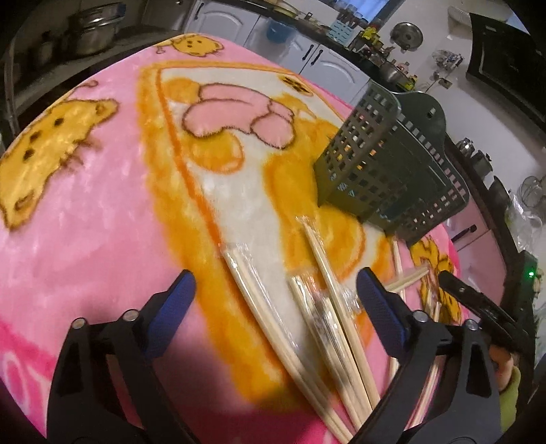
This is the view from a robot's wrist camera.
1. Tell me the distance between the camera and the dark green lattice utensil basket at column 386, row 164. Report lengths in centimetres. Format: JSON
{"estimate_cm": 16.1}
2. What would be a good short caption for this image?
Wooden sticks spilled beside an overturned basket on a colorful cloth.
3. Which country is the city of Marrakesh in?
Marrakesh is in Morocco.
4. Which of the pink cartoon blanket at column 102, row 212 and the spot at column 424, row 97 is at the greater distance from the camera? Format: JSON
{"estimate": "spot at column 424, row 97"}
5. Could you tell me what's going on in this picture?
A dark gripper hovers over a table covered with a pink and yellow cartoon cloth, where several wooden sticks lie near a tipped-over dark green basket in a kitchen.
6. the depth at the spot at column 374, row 385 in centimetres? Format: JSON
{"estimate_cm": 11.2}
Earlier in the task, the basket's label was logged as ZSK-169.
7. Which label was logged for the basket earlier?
ZSK-169
8. Say which is nearer to the lens: the spot at column 238, row 200 or the spot at column 345, row 252. Format: JSON
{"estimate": "spot at column 238, row 200"}
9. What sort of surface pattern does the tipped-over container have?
Small holes in a grid
